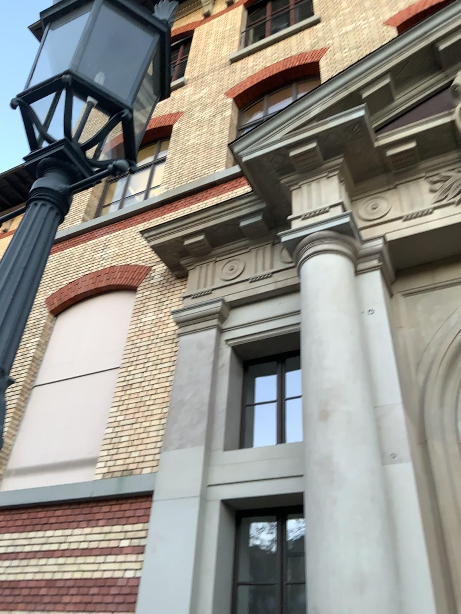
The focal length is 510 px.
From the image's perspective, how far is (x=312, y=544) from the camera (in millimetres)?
3400

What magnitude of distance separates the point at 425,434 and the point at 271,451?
4.56 feet

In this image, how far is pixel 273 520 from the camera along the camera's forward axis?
475 cm

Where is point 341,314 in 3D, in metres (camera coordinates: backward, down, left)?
(-4.49, 0.12, -0.98)

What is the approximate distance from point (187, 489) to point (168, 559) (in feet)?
2.03

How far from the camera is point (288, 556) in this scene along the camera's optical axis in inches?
181

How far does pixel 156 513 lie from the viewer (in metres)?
4.79

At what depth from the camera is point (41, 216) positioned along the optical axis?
5.01ft

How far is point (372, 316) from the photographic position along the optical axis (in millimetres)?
4660

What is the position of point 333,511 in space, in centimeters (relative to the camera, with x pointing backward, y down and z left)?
(-343, 141, -70)

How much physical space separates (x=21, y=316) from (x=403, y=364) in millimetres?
4155

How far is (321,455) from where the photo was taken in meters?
3.70

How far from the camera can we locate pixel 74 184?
168 centimetres

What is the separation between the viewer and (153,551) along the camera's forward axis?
4590mm

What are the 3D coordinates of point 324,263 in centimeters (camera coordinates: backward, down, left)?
(-489, -35, -90)

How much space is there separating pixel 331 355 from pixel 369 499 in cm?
116
